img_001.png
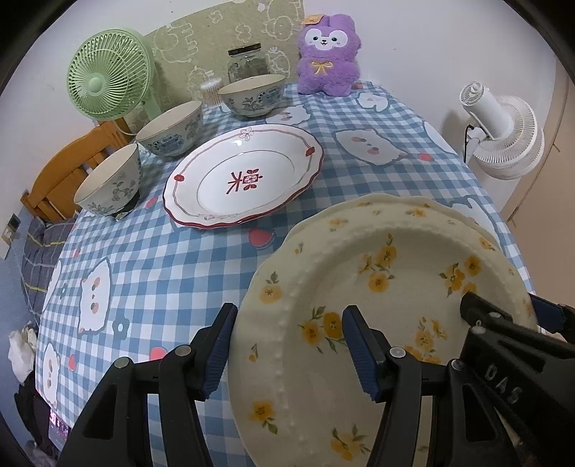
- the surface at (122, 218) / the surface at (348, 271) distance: 12.6 in
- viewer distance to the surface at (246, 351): 3.7 in
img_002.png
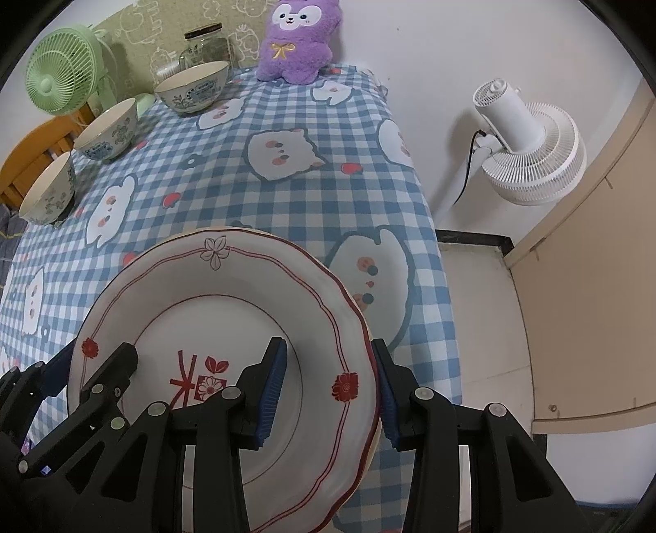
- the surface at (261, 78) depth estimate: 13.5 in
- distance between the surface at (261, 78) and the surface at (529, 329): 53.0 in
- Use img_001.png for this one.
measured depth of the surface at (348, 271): 5.2 in
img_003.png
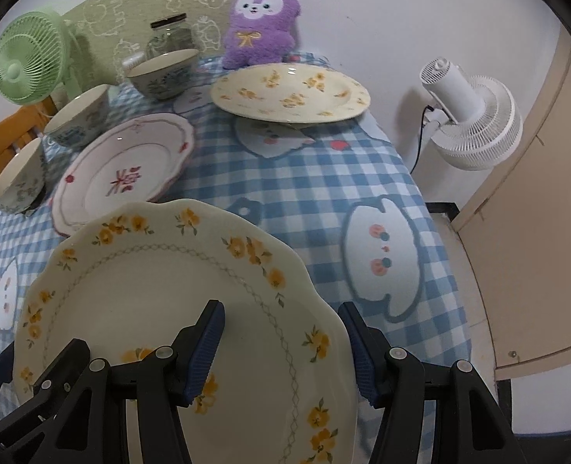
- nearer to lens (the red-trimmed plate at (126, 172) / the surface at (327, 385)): The surface at (327, 385)
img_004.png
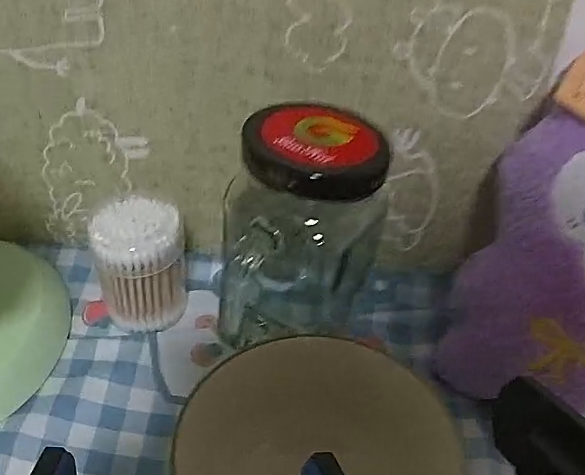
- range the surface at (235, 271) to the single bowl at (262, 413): 2.8 in
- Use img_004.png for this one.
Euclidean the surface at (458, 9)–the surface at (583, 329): 7.2 in
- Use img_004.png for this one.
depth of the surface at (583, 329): 9.5 in
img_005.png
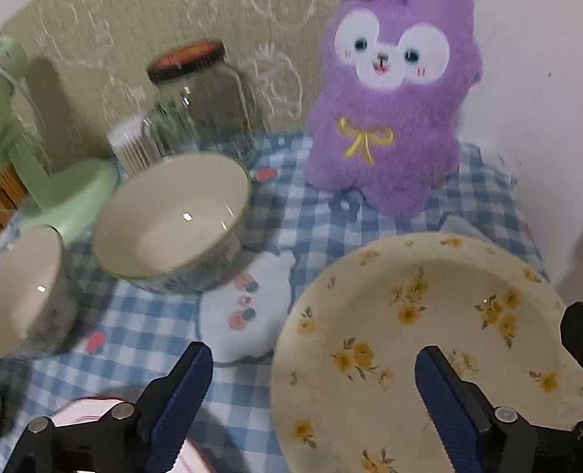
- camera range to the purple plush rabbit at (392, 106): 8.4 in
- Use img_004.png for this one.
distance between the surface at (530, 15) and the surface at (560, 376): 8.0 in
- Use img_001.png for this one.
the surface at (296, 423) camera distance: 2.9 in
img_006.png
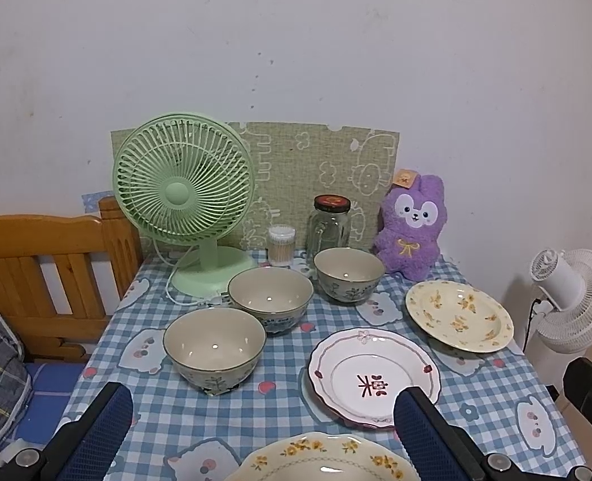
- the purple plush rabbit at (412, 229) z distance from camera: 26.3 in
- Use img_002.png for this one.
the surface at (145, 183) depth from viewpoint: 9.2 in
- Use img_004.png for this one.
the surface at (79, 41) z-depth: 10.3 in
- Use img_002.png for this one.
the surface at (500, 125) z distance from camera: 13.3 in
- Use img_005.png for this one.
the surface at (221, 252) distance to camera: 7.8 in
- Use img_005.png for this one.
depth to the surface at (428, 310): 8.0 in
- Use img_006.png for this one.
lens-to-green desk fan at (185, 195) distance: 18.6 in
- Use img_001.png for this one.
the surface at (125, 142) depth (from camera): 18.5 in
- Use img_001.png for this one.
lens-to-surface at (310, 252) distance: 5.0 in
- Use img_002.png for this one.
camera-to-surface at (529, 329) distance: 35.1 in
